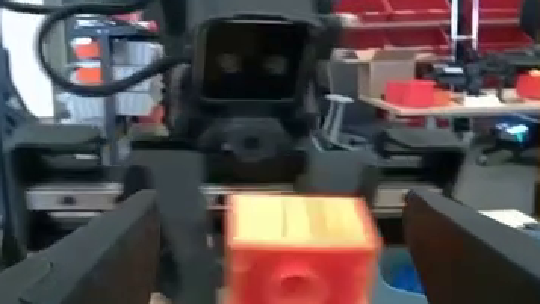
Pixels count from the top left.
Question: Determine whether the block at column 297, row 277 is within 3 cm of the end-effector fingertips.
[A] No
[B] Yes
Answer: [B] Yes

